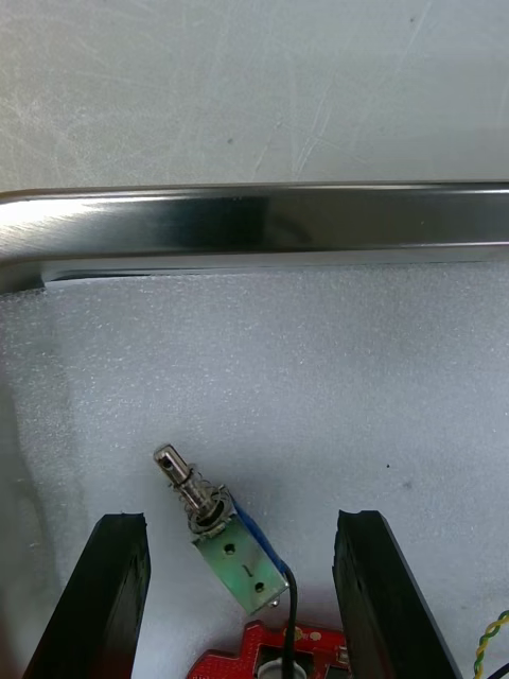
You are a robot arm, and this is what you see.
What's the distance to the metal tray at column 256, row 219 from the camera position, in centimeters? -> approx. 7.3 centimeters
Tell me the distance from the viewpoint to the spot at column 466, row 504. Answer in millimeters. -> approx. 129 millimeters
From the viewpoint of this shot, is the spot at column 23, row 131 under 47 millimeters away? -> no
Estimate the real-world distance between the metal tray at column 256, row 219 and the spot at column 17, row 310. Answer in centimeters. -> approx. 6.4 centimeters
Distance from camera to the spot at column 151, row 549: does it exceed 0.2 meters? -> no
